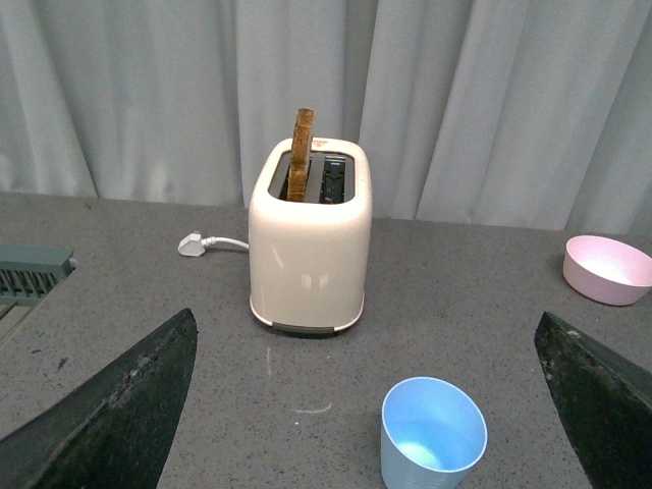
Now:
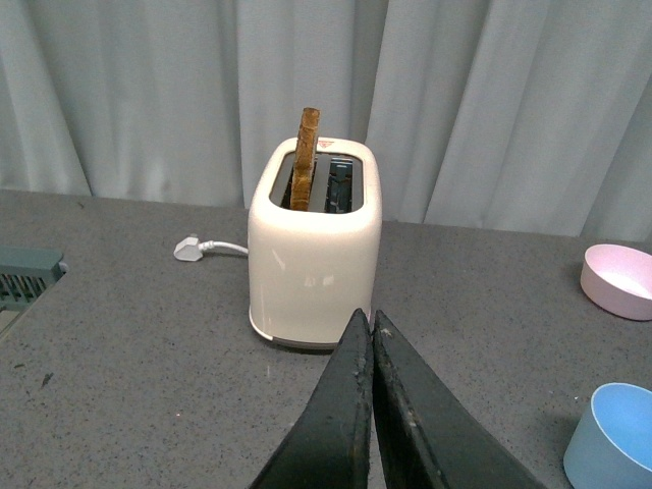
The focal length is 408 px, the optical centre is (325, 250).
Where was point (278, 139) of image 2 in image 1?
[275, 140]
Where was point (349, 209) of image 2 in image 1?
[342, 200]
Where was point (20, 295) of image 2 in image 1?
[32, 291]
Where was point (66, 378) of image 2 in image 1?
[80, 362]
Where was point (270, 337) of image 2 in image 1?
[270, 323]
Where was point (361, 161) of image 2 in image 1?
[353, 158]
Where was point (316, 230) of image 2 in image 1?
[311, 220]
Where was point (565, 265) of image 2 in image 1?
[550, 256]
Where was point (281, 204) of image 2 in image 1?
[279, 196]
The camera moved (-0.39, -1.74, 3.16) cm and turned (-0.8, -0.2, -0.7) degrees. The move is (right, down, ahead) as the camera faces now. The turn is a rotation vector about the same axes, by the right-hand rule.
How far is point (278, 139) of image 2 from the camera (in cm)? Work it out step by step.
In image 1: (275, 140)
Lens distortion: small
With the camera's turn undone = (275, 140) rotated by (0.8, 0.2, 0.7) degrees = (278, 133)
Parallax in y = 133 - 139 = -6 px, too small to triangulate
Estimated depth ≈ 62.3 cm
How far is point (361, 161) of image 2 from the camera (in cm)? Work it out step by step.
In image 1: (353, 158)
Lens distortion: small
With the camera's turn undone = (353, 158) rotated by (0.8, 0.2, 0.7) degrees = (356, 152)
Parallax in y = 152 - 161 = -9 px, too small to triangulate
Estimated depth ≈ 46.8 cm
